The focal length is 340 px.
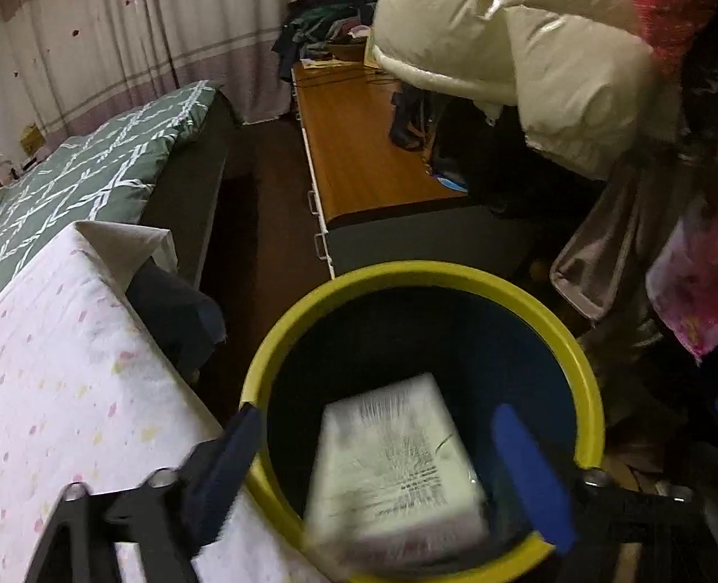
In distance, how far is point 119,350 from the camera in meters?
0.176

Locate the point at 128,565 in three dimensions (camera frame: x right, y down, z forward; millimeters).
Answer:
(-111, 124, 93)

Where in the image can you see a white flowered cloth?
(43, 370)

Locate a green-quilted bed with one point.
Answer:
(71, 175)

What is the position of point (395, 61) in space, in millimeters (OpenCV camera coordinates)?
(38, -260, 323)

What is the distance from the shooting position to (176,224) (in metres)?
0.934

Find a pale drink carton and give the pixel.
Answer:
[395, 471]

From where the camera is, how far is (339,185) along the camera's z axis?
1.989 ft

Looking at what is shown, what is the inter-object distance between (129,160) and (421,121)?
0.858 m

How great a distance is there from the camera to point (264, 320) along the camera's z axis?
1214 mm

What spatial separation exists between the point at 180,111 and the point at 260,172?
80.9 centimetres

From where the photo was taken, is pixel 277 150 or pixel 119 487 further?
pixel 277 150

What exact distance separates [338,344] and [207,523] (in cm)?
21.6

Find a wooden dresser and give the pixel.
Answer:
[367, 147]

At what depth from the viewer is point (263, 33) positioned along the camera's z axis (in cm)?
199.8

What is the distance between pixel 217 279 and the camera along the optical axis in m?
1.375

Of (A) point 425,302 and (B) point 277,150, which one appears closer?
(A) point 425,302

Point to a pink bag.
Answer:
(714, 264)

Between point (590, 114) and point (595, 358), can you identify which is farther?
point (595, 358)

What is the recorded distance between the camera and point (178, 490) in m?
0.064

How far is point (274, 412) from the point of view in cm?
21.7

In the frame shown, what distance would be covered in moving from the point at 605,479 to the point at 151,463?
7.18 inches
